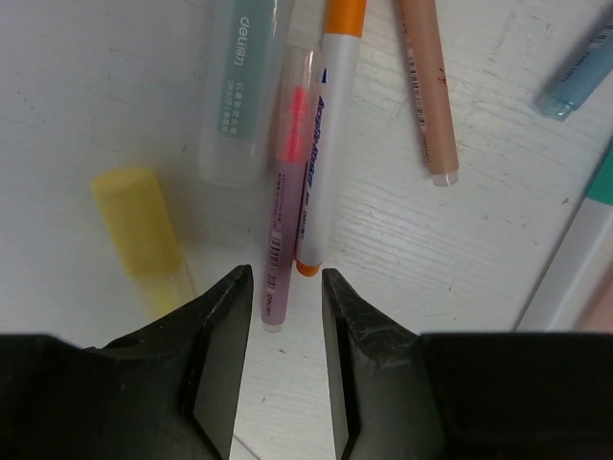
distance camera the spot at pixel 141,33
I'd say 5.1 in.
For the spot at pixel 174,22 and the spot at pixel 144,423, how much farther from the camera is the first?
My estimate is 2.7 in.
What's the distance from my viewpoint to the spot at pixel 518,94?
Close to 5.6 in.
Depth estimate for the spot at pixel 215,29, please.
4.8 in.
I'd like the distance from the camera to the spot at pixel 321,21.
It's roughly 5.0 in from the lens.
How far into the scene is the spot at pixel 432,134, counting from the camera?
Approximately 5.6 in.
